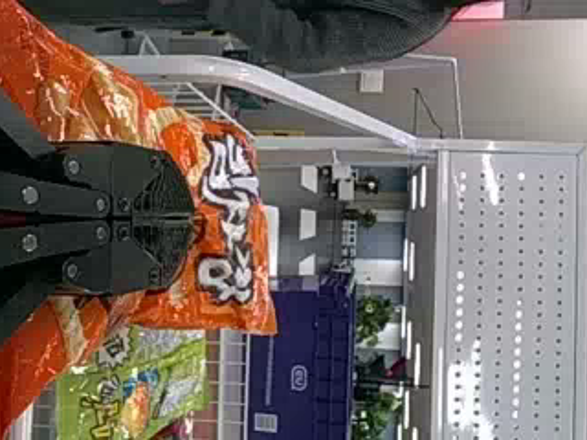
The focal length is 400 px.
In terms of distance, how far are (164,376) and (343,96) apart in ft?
6.494

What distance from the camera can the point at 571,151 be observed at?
1.618ft

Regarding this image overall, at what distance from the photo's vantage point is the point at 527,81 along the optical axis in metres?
1.964

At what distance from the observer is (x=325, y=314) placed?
1.127 metres

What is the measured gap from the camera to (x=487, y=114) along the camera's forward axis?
78.85 inches

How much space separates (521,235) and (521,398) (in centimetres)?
23.1

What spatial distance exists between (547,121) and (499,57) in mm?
421

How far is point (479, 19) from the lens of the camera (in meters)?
2.031

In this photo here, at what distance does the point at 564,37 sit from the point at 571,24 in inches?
3.11

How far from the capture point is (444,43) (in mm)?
2063

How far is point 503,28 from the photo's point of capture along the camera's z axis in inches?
78.83

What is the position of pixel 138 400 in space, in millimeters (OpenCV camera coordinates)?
(-139, 164, 371)

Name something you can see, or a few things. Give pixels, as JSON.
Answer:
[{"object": "orange bag", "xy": [244, 263]}]

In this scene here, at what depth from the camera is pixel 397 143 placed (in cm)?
49.4

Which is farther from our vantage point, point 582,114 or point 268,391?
point 582,114

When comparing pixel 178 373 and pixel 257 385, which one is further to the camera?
pixel 257 385

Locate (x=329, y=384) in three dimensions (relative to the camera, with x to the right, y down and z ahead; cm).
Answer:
(10.5, 47.5, 114.4)
